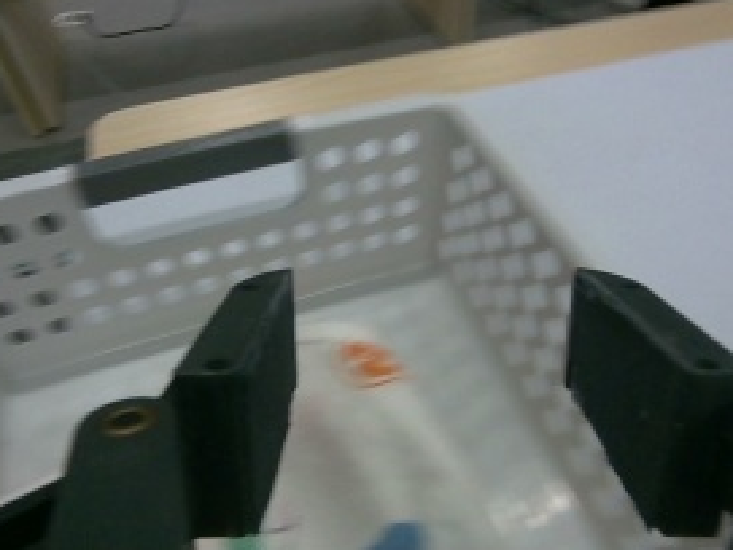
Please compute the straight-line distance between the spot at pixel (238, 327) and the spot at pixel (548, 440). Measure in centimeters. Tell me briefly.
Just about 16.0cm.
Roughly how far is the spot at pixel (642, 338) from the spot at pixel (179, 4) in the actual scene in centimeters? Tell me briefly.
roughly 240.5cm
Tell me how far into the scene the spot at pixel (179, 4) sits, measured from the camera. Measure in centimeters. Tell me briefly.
Close to 214.6cm.
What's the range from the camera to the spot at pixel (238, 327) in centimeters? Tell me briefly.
Roughly 8.4cm.
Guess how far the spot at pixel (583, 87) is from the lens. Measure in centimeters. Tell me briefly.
39.4cm or so.
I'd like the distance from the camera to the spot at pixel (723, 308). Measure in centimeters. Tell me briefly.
26.1cm or so.
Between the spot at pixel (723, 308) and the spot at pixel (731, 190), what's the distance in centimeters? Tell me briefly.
Around 9.3cm.
